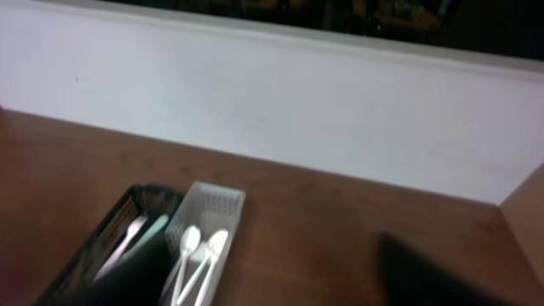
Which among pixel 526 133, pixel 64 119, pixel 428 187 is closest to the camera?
pixel 526 133

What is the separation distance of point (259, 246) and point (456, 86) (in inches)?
22.39

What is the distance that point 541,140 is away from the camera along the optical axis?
64.4 cm

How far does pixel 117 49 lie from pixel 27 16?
24.9 centimetres

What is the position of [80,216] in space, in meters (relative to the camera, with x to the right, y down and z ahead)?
(-0.452, 0.154, 0.653)

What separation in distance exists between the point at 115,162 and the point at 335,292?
26.81 inches

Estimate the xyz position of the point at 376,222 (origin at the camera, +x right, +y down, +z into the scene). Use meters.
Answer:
(0.273, 0.179, 0.699)

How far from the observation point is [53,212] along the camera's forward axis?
657 millimetres

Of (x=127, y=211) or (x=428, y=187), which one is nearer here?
(x=127, y=211)

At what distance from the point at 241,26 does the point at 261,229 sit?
0.483 m

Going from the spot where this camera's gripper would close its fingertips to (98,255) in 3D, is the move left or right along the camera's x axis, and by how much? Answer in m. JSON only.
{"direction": "left", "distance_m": 0.327}

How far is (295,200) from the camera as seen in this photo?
0.739m

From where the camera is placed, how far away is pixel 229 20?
675 mm

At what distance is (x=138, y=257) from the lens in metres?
0.073

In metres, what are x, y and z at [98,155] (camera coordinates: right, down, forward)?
(-0.513, 0.010, 0.821)

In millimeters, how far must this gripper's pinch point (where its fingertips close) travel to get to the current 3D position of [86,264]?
551

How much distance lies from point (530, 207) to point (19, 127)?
58.97 inches

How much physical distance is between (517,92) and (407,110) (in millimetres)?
217

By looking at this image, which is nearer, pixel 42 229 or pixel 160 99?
pixel 42 229

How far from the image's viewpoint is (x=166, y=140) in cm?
89.1

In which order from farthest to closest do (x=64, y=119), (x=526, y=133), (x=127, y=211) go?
(x=64, y=119), (x=526, y=133), (x=127, y=211)

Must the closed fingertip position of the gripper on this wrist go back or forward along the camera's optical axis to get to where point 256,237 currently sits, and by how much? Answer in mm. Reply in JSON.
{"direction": "forward", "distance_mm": 548}

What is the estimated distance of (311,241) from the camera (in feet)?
2.108

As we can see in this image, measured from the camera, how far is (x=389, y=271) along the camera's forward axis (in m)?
0.079

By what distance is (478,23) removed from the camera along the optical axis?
0.983 metres

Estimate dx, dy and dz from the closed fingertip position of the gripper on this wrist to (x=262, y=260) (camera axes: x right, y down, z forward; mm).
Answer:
(-16, 201, 504)

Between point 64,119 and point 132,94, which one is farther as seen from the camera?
point 64,119
